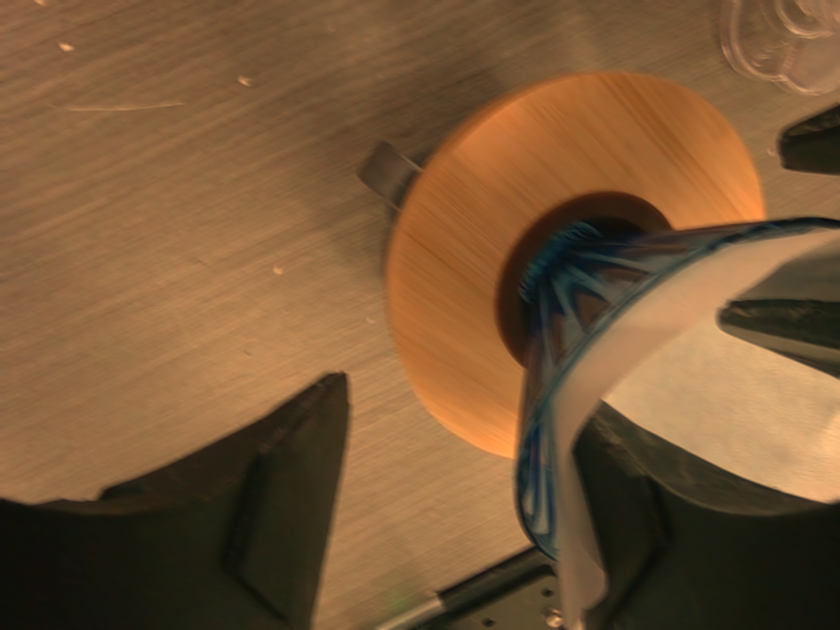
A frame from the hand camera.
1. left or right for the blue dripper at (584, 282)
right
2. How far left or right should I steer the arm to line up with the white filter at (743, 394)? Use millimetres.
71 to the right
